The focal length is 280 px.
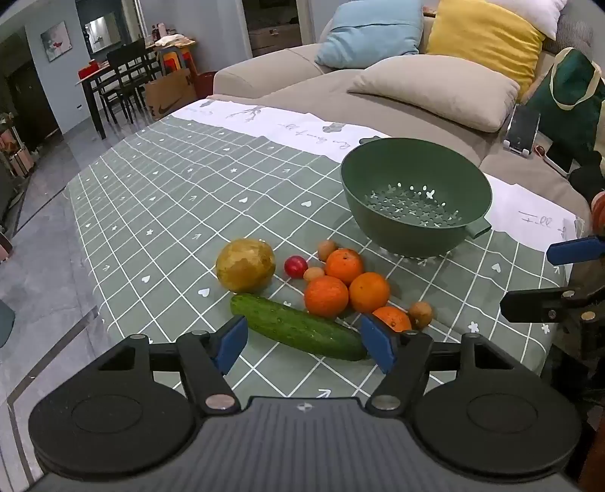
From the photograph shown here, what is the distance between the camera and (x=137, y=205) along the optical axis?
0.488 m

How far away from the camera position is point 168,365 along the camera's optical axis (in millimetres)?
86

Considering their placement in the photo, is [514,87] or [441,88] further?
[514,87]

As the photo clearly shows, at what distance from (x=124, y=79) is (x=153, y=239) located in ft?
11.682

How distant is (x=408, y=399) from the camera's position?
0.060 m

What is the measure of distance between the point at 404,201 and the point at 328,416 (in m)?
0.393

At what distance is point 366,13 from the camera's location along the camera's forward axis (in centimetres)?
84.8

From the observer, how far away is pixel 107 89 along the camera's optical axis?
2.317m

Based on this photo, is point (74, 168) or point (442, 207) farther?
point (74, 168)

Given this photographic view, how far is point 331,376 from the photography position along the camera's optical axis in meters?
0.252

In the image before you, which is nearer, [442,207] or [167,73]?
[442,207]

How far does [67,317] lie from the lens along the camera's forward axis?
823 mm

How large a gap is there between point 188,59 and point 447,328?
3.054 metres

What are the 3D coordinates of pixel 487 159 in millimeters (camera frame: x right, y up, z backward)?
(395, 200, -492)

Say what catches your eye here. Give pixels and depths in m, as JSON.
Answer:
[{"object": "stand", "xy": [523, 130], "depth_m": 0.463}, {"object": "cucumber", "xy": [298, 327], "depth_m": 0.256}, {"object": "yellow-green pear", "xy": [245, 271], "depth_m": 0.289}, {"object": "beige sofa", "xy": [378, 120], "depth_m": 0.599}, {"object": "small red fruit", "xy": [295, 266], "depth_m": 0.320}, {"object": "green colander bowl", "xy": [416, 193], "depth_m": 0.410}]

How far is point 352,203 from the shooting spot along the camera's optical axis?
0.308 meters

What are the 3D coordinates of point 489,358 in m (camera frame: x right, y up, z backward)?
(0.062, -0.035, -0.074)

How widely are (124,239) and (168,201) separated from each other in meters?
0.109
